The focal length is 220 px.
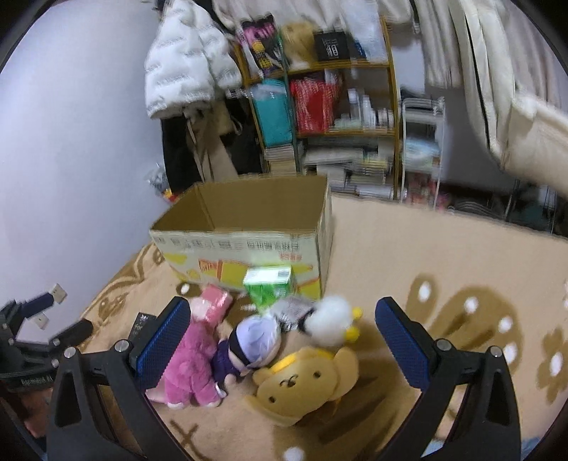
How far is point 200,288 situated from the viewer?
12.80 inches

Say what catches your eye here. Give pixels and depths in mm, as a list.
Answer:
- lilac hat (249, 340): 199 mm
- white pompom (328, 321): 212 mm
- green tissue pack (270, 284): 225 mm
- yellow bear plush (305, 383): 163 mm
- pink plush (194, 362): 199 mm

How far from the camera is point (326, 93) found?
31.91 inches

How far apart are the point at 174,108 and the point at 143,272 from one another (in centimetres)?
69.2

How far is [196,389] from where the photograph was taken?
0.182 meters

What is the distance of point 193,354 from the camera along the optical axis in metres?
0.204

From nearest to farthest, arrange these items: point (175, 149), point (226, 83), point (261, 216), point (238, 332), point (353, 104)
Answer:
1. point (238, 332)
2. point (261, 216)
3. point (226, 83)
4. point (353, 104)
5. point (175, 149)

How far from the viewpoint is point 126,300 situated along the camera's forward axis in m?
0.335

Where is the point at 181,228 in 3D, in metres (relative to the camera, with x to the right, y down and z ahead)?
(-0.174, -0.012, 0.346)

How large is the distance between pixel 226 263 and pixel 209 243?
37mm

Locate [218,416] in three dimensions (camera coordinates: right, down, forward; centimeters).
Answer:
(-7.4, 20.4, 17.6)

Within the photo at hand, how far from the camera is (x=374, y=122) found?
0.874m

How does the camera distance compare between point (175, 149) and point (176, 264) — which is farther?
point (175, 149)

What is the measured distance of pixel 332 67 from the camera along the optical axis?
723 mm

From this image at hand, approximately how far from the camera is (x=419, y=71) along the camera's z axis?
72.6cm

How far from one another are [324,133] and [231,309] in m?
0.905

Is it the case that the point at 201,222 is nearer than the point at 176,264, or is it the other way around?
the point at 176,264

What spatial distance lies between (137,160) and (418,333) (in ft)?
4.537
